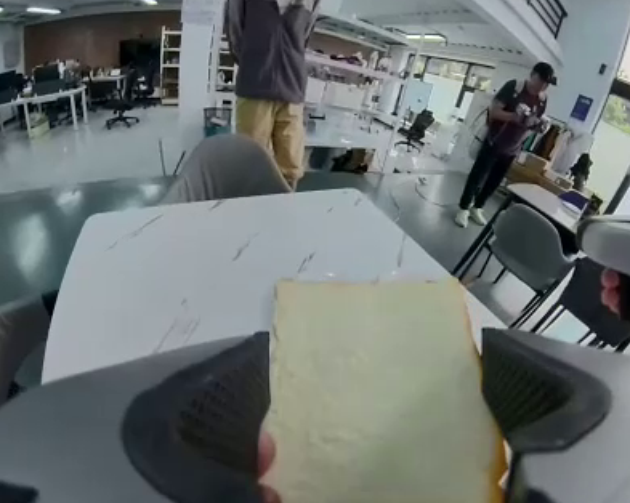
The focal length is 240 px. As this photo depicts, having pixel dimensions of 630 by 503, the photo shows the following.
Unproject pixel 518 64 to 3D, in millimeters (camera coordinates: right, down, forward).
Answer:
(3663, -3475, 2633)

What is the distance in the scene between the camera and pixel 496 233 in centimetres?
102.3

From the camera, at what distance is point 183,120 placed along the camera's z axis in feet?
5.50

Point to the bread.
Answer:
(374, 430)

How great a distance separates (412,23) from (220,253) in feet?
16.37

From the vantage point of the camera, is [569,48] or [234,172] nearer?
[234,172]

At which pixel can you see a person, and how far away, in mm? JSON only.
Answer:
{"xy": [273, 42], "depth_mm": 864}

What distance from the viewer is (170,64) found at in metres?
4.21

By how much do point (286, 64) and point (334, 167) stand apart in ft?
5.95

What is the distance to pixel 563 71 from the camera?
6.535 ft

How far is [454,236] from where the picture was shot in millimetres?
1966

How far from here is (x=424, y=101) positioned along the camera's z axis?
13.787ft

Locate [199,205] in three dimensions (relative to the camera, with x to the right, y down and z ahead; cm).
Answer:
(-25.9, -9.5, 52.9)

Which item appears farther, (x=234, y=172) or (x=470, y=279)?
(x=470, y=279)

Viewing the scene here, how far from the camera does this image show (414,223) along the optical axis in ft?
6.72

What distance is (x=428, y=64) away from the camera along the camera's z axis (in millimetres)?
4018

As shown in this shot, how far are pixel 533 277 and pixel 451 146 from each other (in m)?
4.18

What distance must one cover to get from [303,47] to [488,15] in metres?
2.75

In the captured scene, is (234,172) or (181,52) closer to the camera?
(234,172)
